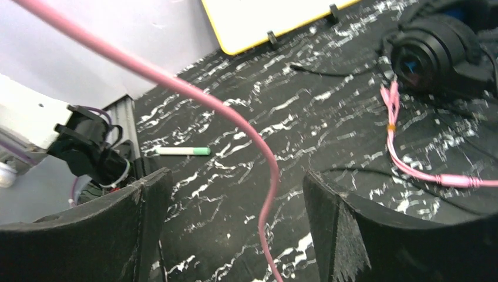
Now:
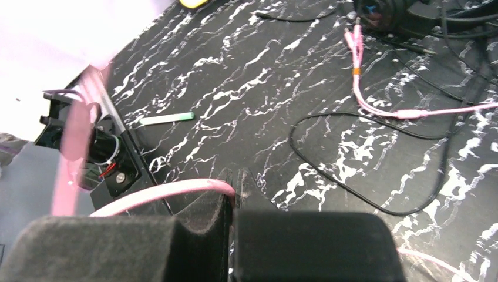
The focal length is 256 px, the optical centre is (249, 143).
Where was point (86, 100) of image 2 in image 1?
[112, 122]
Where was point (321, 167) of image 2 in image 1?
hidden
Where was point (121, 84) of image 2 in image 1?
[149, 114]
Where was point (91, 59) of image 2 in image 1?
[128, 89]
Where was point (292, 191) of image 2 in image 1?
[303, 252]
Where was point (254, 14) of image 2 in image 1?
[288, 66]
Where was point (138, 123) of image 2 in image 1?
[154, 152]
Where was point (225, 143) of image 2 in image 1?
[236, 185]
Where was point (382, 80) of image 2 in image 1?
[421, 140]
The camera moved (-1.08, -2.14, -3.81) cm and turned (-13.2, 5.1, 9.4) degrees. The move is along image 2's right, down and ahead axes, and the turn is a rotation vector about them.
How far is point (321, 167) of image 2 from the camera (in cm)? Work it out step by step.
In image 1: hidden, so can't triangulate
Estimated depth ≈ 35.3 cm
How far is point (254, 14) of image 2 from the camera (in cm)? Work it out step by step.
In image 1: (288, 66)
Lens distortion: small
Without the rotation = (288, 66) rotated by (13.2, -5.1, -9.4) degrees = (248, -7)
Disparity in y = -7 - 14 = -21 px
Pixels from centre = -7 - 143 = -150 px
Depth = (focal length · move down - pixels from centre · move ahead) / disparity = (256 · (-2.14) - (-150) · (-3.81)) / (-21) = (-547.84 - 571.5) / (-21) = -1119.34 / (-21) = 53.3 cm
